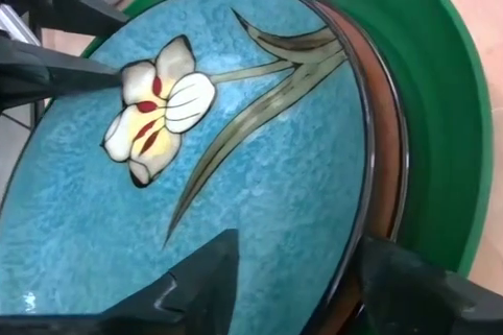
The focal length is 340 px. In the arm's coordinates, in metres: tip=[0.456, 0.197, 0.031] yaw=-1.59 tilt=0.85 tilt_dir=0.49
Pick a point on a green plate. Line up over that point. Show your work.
Green plate: at (415, 27)
Where the gripper would land: (322, 248)
Offset right in the picture: about 0.040 m
Offset up in the picture: about 0.084 m
Picture right, in the arm's axes = (cos(yaw), sin(yaw)) = (cos(-1.59), sin(-1.59)) = (-0.019, -1.000)
Picture up, in the arm's axes = (-sin(yaw), cos(yaw)) = (1.000, -0.019)
Move = offset right * picture right + offset up * picture up = 0.040 * (-0.019, -1.000) + 0.084 * (1.000, -0.019) = (0.083, -0.042) m
Target = tip + move = (0.456, 0.197) + (0.083, -0.042) = (0.539, 0.155) m
Length of the move = sqrt(0.083^2 + (-0.042)^2) = 0.093 m
Lined up before moving (within 0.02 m)? 0.093 >= 0.02, so no
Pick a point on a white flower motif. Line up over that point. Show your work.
White flower motif: at (167, 90)
Where the gripper would land: (322, 248)
Offset right in the picture: about -0.084 m
Offset up in the picture: about 0.090 m
Picture right, in the arm's axes = (cos(yaw), sin(yaw)) = (cos(-1.59), sin(-1.59)) = (-0.019, -1.000)
Picture up, in the arm's axes = (-sin(yaw), cos(yaw)) = (1.000, -0.019)
Move = offset right * picture right + offset up * picture up = -0.084 * (-0.019, -1.000) + 0.090 * (1.000, -0.019) = (0.092, 0.082) m
Target = tip + move = (0.456, 0.197) + (0.092, 0.082) = (0.548, 0.279) m
Length of the move = sqrt(0.092^2 + 0.082^2) = 0.123 m
Lined up before moving (within 0.02 m)? 0.123 >= 0.02, so no
